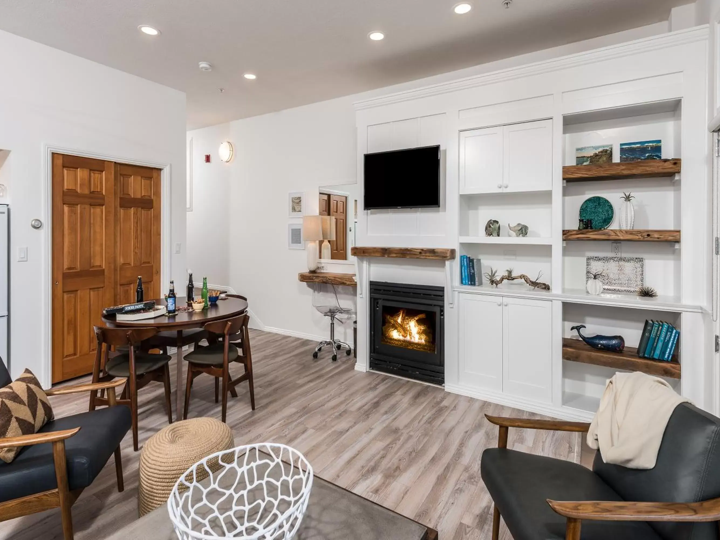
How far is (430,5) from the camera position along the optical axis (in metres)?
3.06

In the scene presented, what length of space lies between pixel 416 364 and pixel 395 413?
2.60 ft

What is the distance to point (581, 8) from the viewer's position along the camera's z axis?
3.14 m

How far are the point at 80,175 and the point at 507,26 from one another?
169 inches

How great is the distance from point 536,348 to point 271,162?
424 centimetres

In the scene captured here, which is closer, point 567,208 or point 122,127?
point 567,208

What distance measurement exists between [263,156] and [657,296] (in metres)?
4.95

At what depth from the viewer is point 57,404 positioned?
11.1 feet

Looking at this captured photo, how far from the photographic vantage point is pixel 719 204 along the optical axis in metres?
2.57

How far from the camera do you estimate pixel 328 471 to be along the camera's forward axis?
7.97ft

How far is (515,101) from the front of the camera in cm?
339

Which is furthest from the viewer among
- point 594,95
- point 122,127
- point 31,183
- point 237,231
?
point 237,231

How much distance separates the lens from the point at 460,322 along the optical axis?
3740 mm

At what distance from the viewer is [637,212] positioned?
10.7ft

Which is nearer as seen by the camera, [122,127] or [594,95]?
[594,95]

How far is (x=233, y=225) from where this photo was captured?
6.25 metres

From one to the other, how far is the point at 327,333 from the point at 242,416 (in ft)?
7.45

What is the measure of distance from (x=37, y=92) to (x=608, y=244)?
5298 mm

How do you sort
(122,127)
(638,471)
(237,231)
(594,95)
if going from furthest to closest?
(237,231)
(122,127)
(594,95)
(638,471)

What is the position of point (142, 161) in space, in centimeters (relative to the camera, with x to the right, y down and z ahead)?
(-247, -123, 451)

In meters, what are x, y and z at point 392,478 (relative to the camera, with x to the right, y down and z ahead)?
(0.19, 1.24, 2.38)

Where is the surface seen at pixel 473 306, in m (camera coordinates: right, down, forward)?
(1.03, 0.33, 3.66)

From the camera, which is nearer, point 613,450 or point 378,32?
point 613,450
